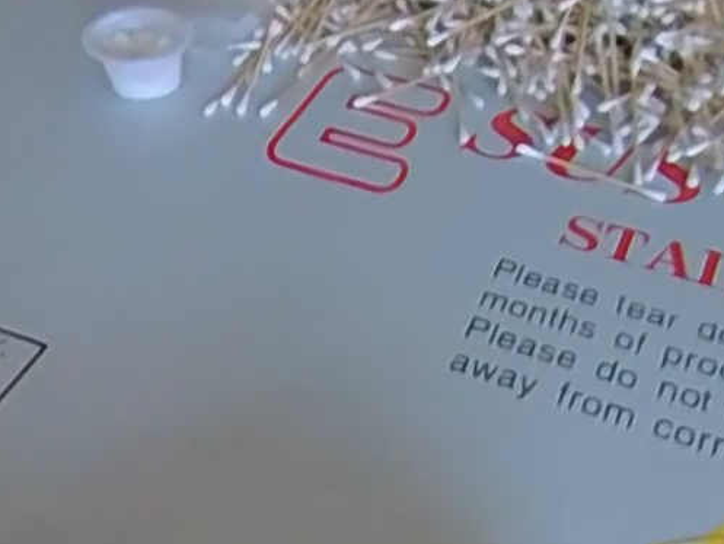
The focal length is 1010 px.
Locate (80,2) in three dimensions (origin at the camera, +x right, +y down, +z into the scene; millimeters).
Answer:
(-156, -150, 565)

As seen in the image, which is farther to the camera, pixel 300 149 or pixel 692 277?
pixel 300 149

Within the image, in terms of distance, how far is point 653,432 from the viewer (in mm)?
373

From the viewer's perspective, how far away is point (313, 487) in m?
0.465

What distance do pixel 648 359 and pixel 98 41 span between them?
307 mm

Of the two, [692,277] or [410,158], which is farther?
[410,158]

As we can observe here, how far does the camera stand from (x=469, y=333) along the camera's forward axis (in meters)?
0.403

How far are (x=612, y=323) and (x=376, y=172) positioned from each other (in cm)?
13.5

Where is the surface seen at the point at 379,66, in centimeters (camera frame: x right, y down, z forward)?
(0.9, -10.9, 53.4)

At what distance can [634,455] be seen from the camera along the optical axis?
0.372m

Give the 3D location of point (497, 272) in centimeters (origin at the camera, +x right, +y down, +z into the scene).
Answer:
(5.7, 0.0, 42.6)

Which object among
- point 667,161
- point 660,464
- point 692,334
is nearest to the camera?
point 660,464

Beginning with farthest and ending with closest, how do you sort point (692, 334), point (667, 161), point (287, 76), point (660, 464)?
point (287, 76) > point (667, 161) > point (692, 334) > point (660, 464)

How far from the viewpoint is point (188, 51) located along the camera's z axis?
0.536 m

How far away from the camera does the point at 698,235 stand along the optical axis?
1.457 ft

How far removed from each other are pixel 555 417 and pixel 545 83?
0.195 meters

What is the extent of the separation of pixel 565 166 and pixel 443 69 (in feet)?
0.283

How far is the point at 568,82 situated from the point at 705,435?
21.0 cm

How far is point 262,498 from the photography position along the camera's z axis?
1.595ft

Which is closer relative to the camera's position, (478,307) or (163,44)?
(478,307)

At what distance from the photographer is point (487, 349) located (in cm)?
39.8

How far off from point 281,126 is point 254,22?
0.084m

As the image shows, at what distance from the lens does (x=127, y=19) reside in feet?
1.735
